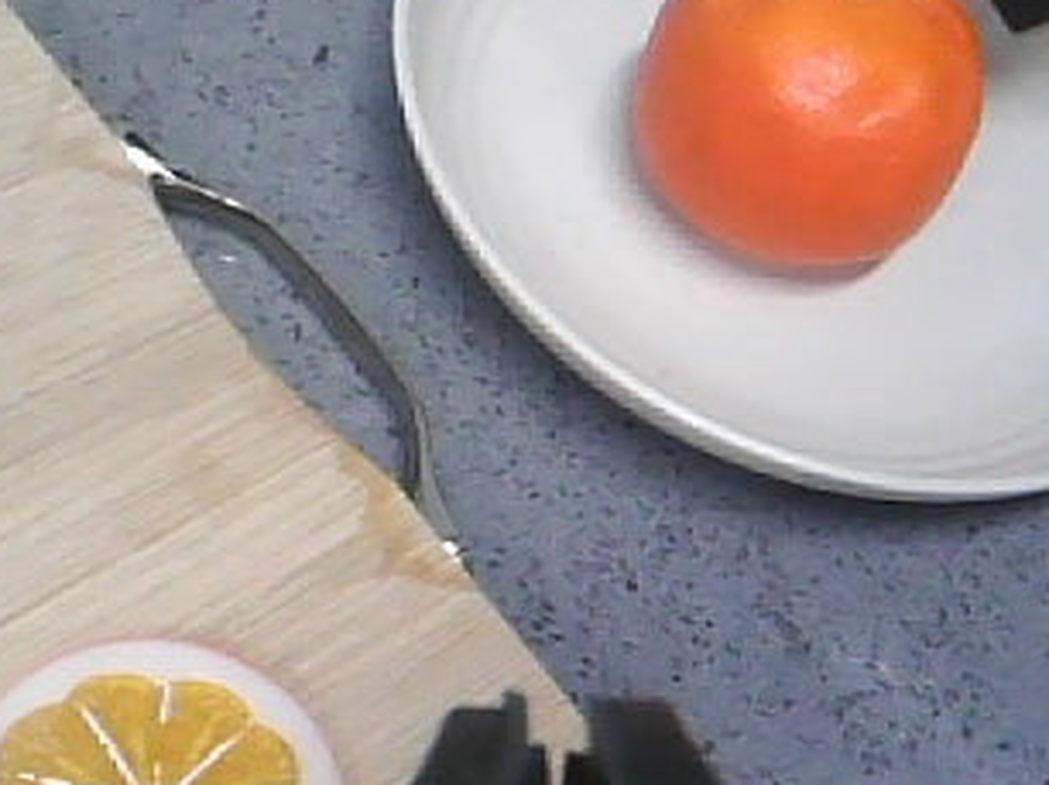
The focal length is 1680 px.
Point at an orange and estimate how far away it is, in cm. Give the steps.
Pixel: (810, 66)
Edges: (657, 20), (957, 171)
Apparent size = √((957 - 657)² + (171 - 20)²) = 336 px
Actual size ≈ 6.8 cm
Depth = focal length · actual size / apparent size = 1680 · 6.8 / 336 = 34.0 cm
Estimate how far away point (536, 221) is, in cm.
35.8
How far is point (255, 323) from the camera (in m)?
0.327
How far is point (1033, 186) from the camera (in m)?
0.402
